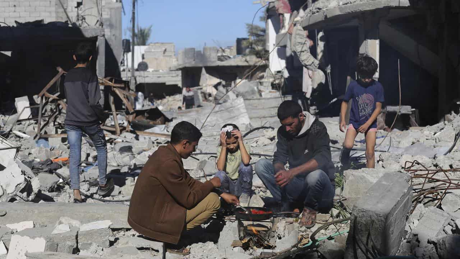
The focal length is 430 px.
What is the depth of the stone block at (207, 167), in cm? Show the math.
Edges: (196, 167), (215, 167)
Physical span ≈ 31.8 cm
Apparent span = 215 - 196 = 19 px
Depth = focal length · physical span / apparent span = 430 · 31.8 / 19 = 719.7 cm
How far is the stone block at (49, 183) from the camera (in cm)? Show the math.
Edges: (38, 179), (59, 179)
Physical span ≈ 30.3 cm
Apparent span = 59 - 38 = 21 px
Depth = focal length · physical span / apparent span = 430 · 30.3 / 21 = 620.4 cm
